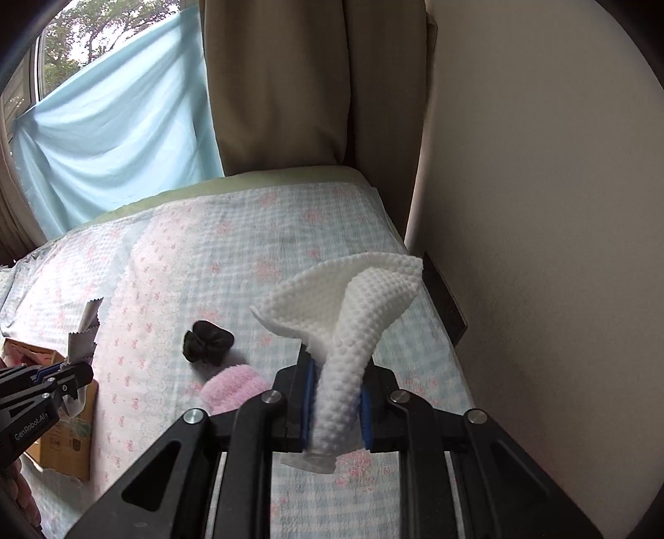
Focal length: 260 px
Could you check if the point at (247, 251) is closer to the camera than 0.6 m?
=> yes
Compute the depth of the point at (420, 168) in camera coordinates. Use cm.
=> about 60.3 cm
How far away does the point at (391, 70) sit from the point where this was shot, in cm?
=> about 43.2 cm
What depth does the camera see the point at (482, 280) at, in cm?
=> about 43.1 cm
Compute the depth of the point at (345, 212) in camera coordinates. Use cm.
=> about 46.8 cm
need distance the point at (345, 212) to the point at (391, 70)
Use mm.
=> about 391 mm
